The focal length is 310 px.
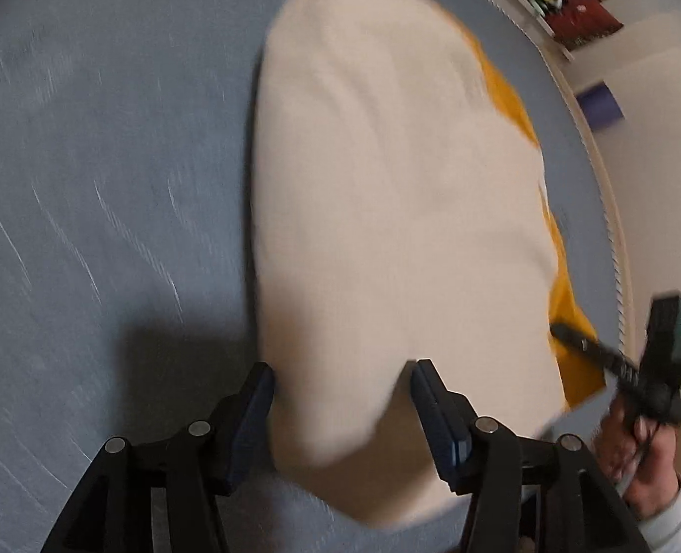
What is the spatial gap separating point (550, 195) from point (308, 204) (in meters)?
0.528

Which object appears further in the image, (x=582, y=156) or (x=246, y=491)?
(x=582, y=156)

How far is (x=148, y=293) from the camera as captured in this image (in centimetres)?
13.0

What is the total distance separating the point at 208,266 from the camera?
0.147 metres

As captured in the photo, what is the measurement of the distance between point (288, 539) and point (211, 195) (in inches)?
8.71

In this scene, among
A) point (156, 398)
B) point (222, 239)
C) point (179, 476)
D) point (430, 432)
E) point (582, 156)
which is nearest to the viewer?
point (179, 476)

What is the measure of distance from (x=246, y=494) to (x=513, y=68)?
3.036 feet

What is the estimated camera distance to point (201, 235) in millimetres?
147

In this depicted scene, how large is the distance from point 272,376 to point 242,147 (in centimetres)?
12.9

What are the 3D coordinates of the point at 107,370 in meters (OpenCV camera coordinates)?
(-0.117, 0.046, 0.112)

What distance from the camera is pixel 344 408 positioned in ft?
0.375

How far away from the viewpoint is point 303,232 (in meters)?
0.129

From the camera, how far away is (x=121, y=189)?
128mm

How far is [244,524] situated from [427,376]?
143mm

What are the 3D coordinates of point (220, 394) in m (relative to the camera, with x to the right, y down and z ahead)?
(-0.062, 0.060, 0.137)

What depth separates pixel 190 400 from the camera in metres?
0.129

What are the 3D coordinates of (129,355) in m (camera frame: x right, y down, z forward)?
(-0.104, 0.038, 0.118)

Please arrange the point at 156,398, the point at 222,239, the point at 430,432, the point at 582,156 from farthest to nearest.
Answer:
the point at 582,156 > the point at 222,239 > the point at 156,398 > the point at 430,432

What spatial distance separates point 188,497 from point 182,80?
0.693 feet

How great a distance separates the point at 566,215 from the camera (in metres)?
0.487

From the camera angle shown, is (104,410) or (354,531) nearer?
(104,410)

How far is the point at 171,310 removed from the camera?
134mm

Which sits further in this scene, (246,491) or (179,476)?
(246,491)
